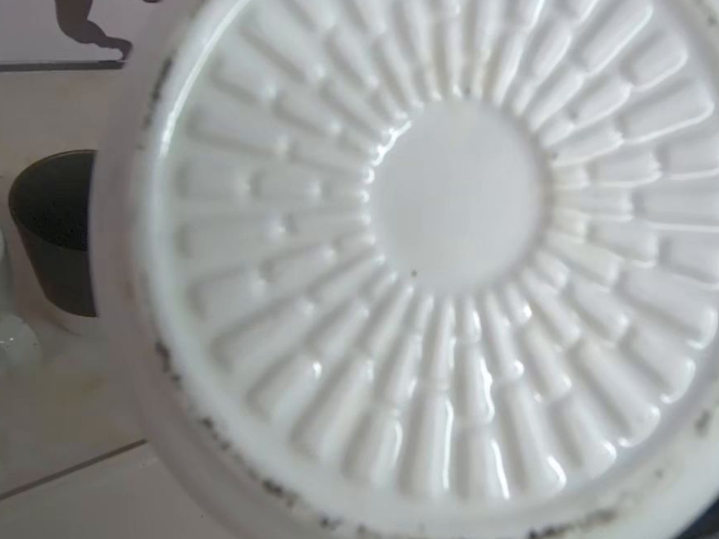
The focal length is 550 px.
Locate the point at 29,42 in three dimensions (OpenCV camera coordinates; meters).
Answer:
(-0.326, -0.217, 0.624)

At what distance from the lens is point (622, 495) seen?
0.057 metres

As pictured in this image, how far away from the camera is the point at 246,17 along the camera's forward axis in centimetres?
7.4

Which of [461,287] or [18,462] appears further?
[18,462]

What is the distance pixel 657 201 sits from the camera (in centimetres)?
6.6

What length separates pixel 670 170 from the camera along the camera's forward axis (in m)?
0.066

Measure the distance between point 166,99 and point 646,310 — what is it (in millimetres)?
64

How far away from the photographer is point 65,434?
401 mm

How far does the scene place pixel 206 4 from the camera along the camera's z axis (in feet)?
0.235

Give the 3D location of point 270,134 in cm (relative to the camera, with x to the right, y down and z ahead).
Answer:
(-1.1, -1.6, 7.4)

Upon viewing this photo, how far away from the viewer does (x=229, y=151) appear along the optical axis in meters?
0.073

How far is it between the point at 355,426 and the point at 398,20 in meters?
0.050

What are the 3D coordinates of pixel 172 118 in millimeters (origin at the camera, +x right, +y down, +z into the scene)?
(-22, -17, 72)

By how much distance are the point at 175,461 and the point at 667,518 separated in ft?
0.182

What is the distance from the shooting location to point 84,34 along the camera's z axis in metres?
0.647

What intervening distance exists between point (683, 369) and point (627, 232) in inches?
0.69

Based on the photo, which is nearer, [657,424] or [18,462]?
[657,424]

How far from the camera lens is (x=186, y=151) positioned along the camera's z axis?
0.072 m

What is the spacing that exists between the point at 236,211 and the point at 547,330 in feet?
0.136

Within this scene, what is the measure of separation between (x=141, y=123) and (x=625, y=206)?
61 mm
